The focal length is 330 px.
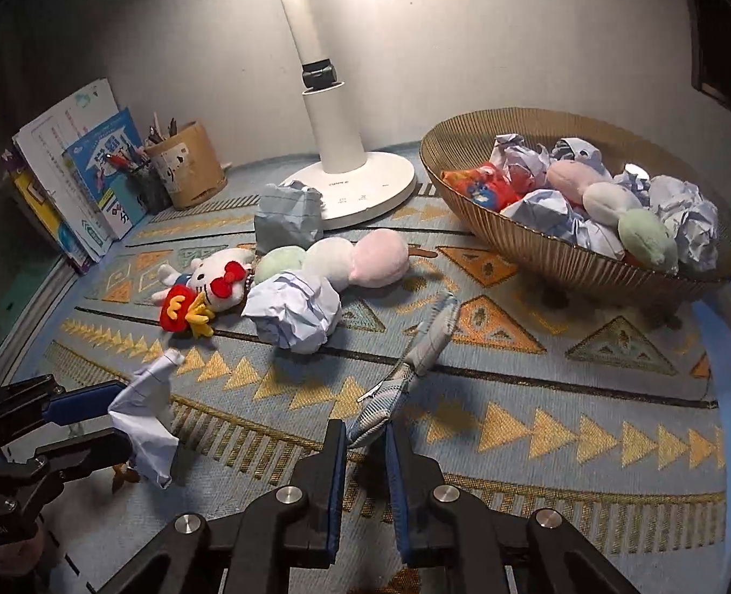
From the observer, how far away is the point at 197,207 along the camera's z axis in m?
0.445

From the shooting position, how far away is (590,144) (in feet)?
0.748

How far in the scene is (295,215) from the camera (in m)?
0.255

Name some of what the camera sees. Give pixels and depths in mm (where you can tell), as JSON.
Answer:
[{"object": "plaid bow", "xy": [401, 383], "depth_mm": 134}, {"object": "books", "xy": [68, 181]}]

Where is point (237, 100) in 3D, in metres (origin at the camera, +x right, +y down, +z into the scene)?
(-0.180, -0.291, 0.396)

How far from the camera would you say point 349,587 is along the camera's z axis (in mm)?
105

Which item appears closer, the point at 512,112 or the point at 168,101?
the point at 512,112

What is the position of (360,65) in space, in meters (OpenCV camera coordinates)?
(-0.005, -0.277, 0.325)

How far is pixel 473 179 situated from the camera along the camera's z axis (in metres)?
0.232

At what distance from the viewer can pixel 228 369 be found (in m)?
0.211

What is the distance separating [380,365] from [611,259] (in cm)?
13.6

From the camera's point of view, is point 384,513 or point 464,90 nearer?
point 384,513

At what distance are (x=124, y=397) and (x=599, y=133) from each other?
1.470ft

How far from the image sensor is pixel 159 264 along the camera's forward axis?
35.3cm

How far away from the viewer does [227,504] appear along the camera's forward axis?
0.143 metres

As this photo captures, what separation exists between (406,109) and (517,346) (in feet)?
1.016

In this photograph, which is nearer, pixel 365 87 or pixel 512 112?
pixel 512 112

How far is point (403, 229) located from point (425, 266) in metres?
0.054
